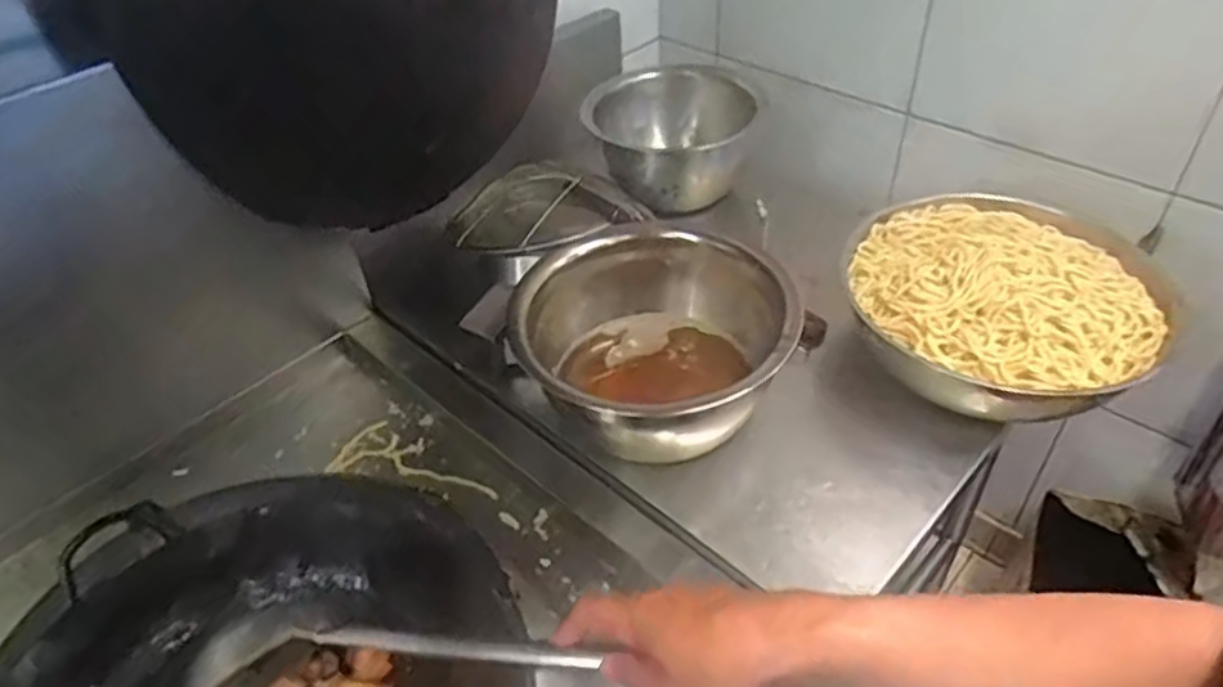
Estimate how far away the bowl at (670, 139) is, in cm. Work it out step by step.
Edges: (578, 112), (760, 112)
Real size ~ 28.6 cm
Size in pixels = 760 - 578 = 182 px
Focal length ~ 800 px
Distance = focal length * real size / size in pixels = 800 * 28.6 / 182 = 125.7 cm
